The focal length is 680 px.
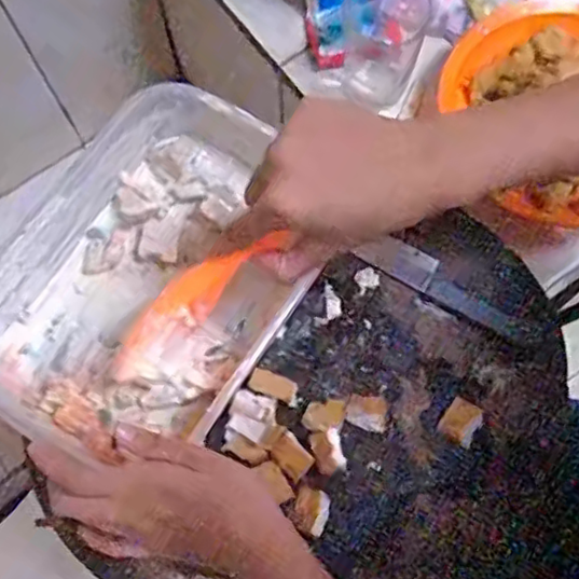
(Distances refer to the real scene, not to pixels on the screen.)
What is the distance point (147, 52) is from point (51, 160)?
0.18 metres

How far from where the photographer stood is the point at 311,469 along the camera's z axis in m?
0.44

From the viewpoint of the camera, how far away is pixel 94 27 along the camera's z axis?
2.536 ft

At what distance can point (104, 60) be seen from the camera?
812 mm

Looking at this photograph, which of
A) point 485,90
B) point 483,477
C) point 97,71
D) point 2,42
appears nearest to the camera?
point 483,477

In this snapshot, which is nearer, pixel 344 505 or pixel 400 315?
pixel 344 505

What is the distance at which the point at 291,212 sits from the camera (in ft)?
1.07

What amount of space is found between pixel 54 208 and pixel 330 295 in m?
0.20

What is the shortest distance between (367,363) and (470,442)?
0.289 feet

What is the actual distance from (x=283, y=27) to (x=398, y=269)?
10.82 inches

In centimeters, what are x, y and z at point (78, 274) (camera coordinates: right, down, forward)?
(-15.1, -1.0, 49.7)

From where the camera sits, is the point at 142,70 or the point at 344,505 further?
the point at 142,70

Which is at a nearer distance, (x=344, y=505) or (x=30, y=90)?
(x=344, y=505)

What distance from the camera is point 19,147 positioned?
33.86 inches

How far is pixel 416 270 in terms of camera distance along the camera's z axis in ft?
1.62

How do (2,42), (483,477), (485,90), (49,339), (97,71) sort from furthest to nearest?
1. (97,71)
2. (2,42)
3. (485,90)
4. (49,339)
5. (483,477)

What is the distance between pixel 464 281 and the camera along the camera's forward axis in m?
0.49

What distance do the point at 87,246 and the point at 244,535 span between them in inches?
9.61

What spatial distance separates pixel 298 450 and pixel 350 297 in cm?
11.9

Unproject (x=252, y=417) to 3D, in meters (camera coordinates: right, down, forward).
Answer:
(-0.023, 0.084, 0.441)

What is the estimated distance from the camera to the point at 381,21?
62.3 centimetres

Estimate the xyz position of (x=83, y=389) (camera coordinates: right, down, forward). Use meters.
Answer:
(-0.137, 0.068, 0.457)

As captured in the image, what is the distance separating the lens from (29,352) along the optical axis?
47.5cm
